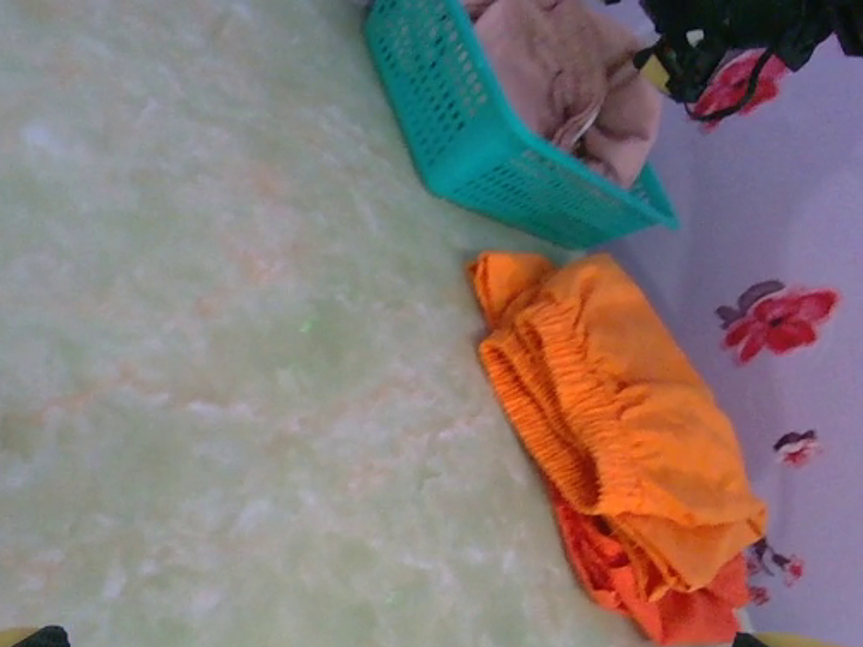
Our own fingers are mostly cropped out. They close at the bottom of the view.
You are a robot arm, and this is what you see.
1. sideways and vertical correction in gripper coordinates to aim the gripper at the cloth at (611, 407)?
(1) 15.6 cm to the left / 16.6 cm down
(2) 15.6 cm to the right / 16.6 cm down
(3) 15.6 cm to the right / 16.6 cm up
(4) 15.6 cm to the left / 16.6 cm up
(2) 15.6 cm to the right / 16.6 cm down
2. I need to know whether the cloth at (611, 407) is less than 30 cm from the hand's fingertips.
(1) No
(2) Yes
(1) No
